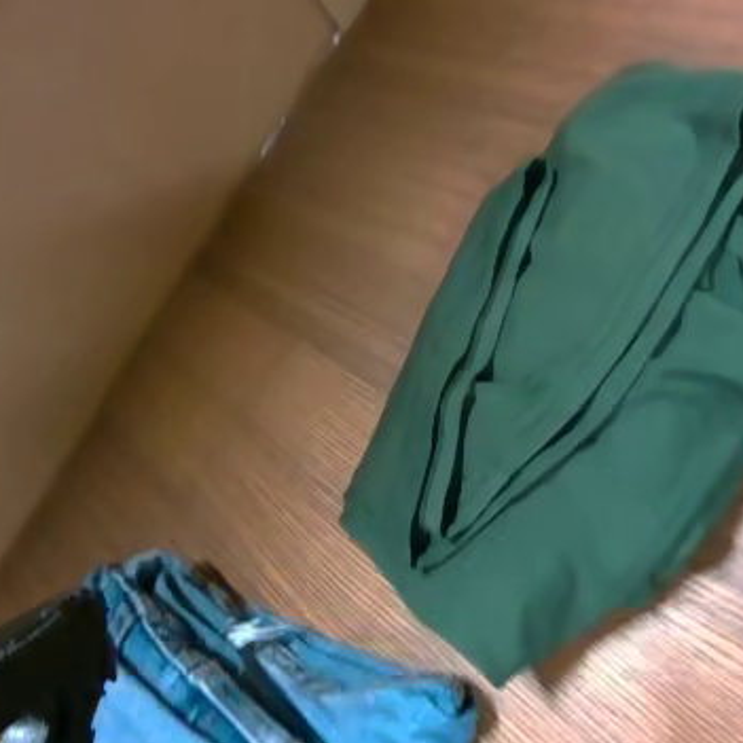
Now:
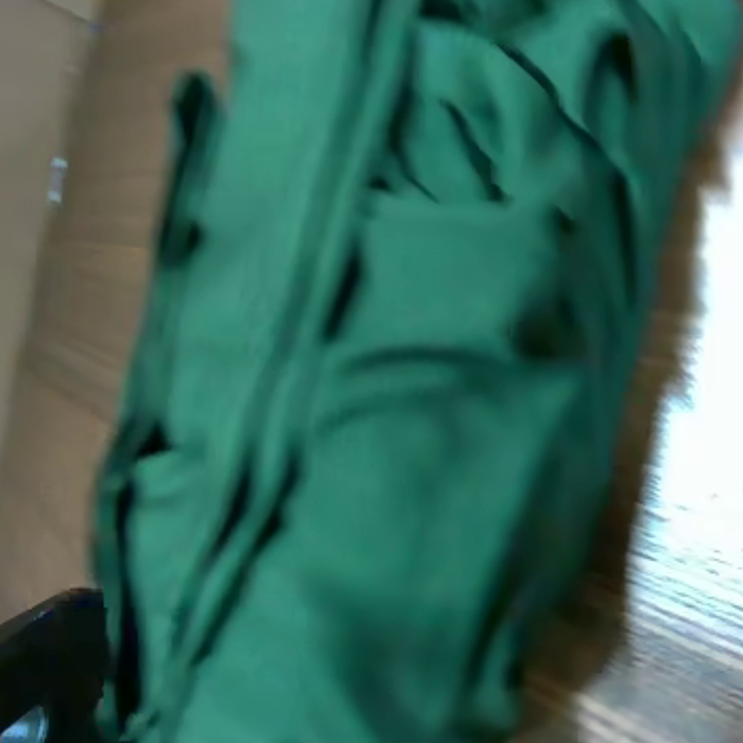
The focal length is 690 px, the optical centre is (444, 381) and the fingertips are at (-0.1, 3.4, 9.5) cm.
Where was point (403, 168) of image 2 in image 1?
[710, 281]
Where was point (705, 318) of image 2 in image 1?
out of view
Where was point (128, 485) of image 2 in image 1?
[470, 394]
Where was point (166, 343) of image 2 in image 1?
[501, 319]
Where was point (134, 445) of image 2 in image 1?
[474, 372]
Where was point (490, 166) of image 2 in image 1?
out of view
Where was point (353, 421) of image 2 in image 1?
[659, 399]
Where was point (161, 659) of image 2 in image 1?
[488, 498]
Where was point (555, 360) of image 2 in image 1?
out of view
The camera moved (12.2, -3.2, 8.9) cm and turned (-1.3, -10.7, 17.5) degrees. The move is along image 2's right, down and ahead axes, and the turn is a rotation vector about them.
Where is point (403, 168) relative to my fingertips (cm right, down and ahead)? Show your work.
Same point in image 1: (710, 281)
Lens distortion: small
Corrected for the turn = (710, 281) rotated by (1.3, 10.7, -17.5) degrees = (820, 152)
Shift in x = 820 − 403 = 417 px
Pixels from centre = 820 − 444 = 376 px
Depth = (focal length × move right − pixels from centre × move ahead) ÷ shift = (690 × 12.2 − 376 × 8.9) ÷ 417 = (8418 − 3346.4) ÷ 417 = 5071.6 ÷ 417 = 12.2 cm
Right of the camera = (x − centre x) × depth ÷ focal length = (403 − 444) × 12.2 ÷ 690 = -0.7 cm
Down from the camera = (y − centre y) × depth ÷ focal length = (168 − 381) × 12.2 ÷ 690 = -3.8 cm
From the fingertips = (right, down, depth) − fingertips = (-0.7, -3.8, 12.2) − (-0.1, 3.4, 9.5) = (-0.6, -7.2, 2.7) cm
Would the fingertips close on that exact spot? no
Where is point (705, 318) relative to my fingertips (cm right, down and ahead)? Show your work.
Same point in image 1: out of view, so can't triangulate
Estimated depth ≈ 12.3 cm
Right of the camera = (x − centre x) × depth ÷ focal length = (705 − 444) × 12.3 ÷ 690 = 4.7 cm
Down from the camera = (y − centre y) × depth ÷ focal length = (318 − 381) × 12.3 ÷ 690 = -1.1 cm
From the fingertips = (right, down, depth) − fingertips = (4.7, -1.1, 12.3) − (-0.1, 3.4, 9.5) = (4.8, -4.5, 2.8) cm
Would the fingertips close on that exact spot? no
